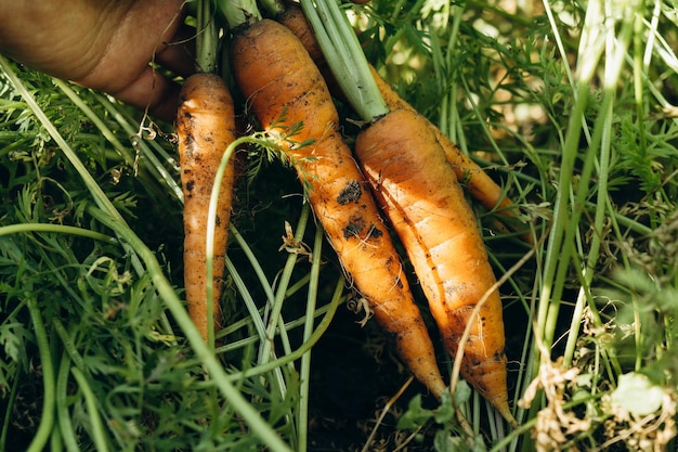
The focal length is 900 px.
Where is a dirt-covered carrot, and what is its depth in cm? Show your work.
Pixel: (331, 182)
Endpoints: (253, 23), (439, 394)
Span in the image = sqrt((439 - 253)^2 + (394 - 23)^2) = 415 px
True span ≈ 19.0 cm
Depth = focal length * true span / span in the image = 900 * 19.0 / 415 = 41.2 cm
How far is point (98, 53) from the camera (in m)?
0.427
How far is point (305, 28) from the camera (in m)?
0.426
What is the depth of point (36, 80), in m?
0.430
